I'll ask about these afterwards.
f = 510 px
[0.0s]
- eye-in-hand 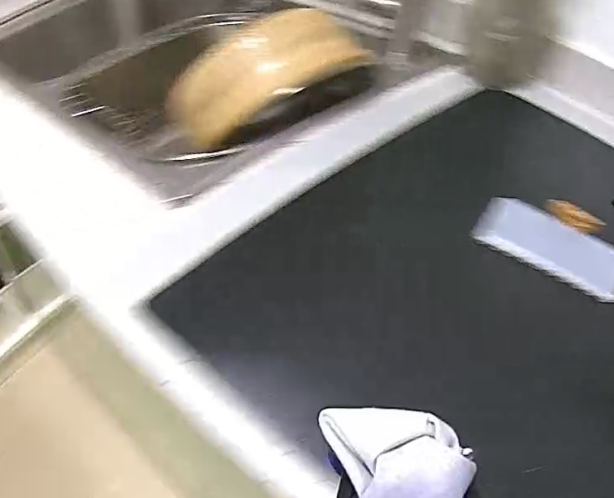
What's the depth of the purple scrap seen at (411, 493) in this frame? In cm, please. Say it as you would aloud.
Nine centimetres
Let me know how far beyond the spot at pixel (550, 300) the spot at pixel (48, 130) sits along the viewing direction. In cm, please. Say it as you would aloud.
Seventeen centimetres
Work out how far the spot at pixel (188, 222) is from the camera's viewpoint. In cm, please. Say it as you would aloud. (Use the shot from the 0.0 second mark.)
Thirty-six centimetres
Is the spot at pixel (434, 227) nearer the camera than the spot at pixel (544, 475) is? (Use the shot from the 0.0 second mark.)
Nope
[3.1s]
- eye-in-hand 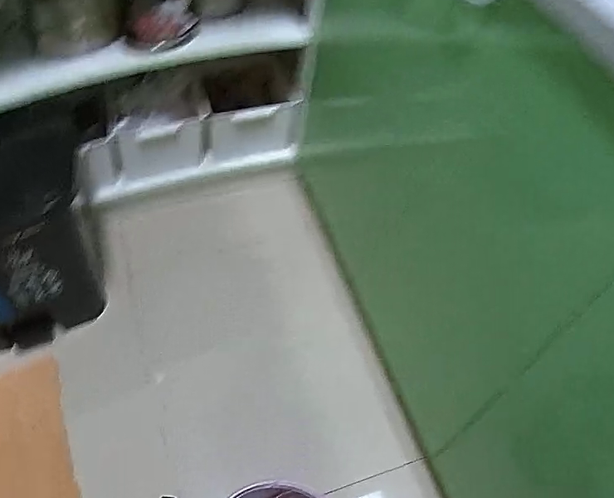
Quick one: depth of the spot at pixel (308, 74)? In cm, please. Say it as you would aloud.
One hundred nine centimetres
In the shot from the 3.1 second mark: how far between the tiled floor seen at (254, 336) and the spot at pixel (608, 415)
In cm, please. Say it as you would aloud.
Seventy-six centimetres
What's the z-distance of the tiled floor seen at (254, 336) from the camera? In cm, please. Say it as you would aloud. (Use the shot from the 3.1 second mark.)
One hundred five centimetres
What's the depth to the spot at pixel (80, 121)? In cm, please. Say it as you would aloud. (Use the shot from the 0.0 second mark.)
Forty-eight centimetres
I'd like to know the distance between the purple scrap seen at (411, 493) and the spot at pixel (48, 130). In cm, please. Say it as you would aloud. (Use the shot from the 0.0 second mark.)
Fifty-one centimetres
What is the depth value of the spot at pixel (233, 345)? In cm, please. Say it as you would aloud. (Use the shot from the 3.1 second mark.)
One hundred four centimetres
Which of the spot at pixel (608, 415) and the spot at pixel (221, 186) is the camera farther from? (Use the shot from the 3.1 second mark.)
The spot at pixel (221, 186)
